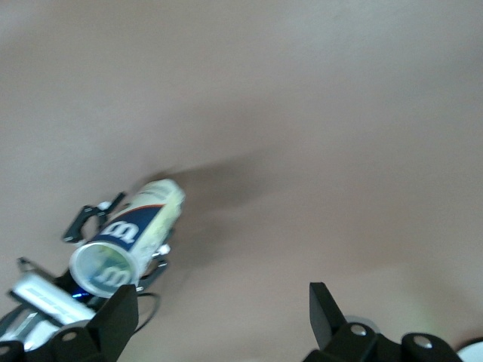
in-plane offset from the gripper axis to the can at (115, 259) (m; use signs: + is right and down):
-0.15, 0.06
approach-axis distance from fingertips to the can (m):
0.19
